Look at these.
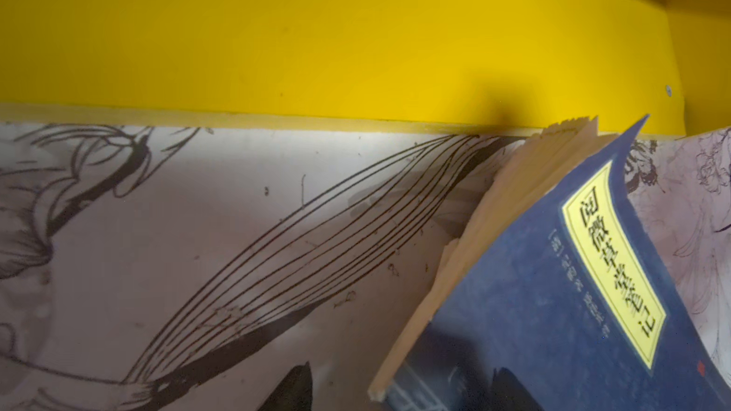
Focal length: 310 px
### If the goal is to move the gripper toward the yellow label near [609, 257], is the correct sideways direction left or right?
Right

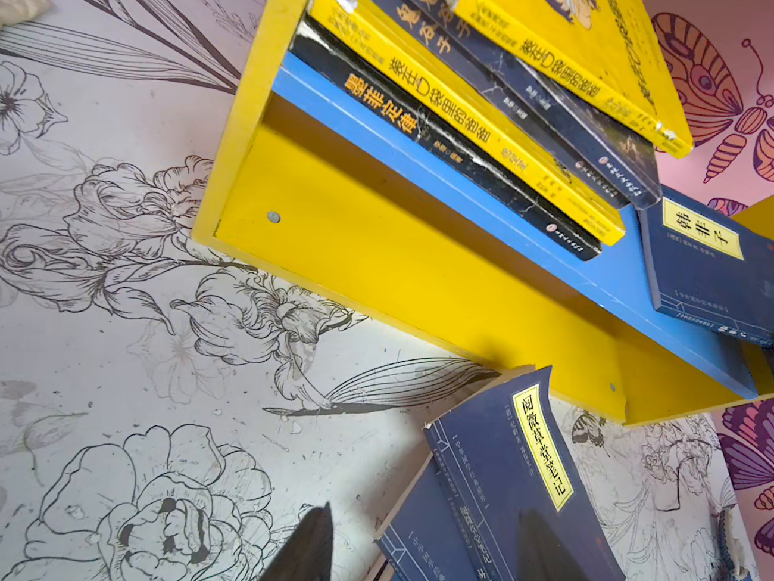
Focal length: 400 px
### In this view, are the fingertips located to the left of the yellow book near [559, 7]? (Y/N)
Y

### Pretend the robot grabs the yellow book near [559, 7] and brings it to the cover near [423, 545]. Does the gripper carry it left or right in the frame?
Left

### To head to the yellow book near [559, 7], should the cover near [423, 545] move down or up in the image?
Up

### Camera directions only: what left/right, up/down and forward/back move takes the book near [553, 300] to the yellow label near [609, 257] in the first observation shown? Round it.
3 centimeters right / 1 centimeter up / 2 centimeters forward

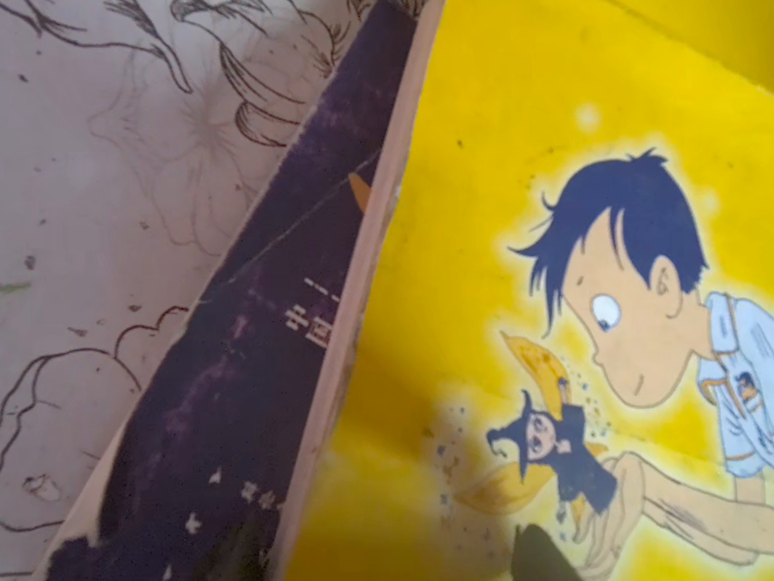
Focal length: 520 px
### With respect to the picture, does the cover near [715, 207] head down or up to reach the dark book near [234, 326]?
Down

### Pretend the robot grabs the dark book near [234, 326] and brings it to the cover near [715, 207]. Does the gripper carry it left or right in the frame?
Right

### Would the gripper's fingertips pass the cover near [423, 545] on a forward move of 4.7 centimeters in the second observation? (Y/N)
N

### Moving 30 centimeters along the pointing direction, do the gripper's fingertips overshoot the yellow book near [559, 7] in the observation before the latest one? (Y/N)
Y

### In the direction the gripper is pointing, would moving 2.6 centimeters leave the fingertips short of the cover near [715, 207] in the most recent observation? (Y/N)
Y

